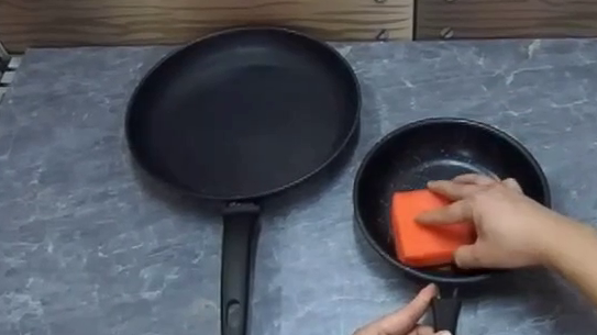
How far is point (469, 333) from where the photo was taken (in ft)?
1.91

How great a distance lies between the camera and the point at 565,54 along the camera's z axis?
0.79m

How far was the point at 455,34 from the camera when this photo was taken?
2.731 ft

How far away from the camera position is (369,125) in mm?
758

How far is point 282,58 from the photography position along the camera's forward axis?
802mm

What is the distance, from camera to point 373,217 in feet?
2.20

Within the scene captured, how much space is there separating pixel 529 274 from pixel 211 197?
0.37 m

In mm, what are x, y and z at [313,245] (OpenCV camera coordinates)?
(18, 87, 666)

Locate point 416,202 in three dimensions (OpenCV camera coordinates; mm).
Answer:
(134, 40, 659)

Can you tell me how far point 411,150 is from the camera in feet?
2.29

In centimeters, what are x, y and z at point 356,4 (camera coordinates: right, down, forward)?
(8.0, -22.1, 81.2)

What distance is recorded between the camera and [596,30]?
79.9 centimetres

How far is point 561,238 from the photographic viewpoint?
502mm
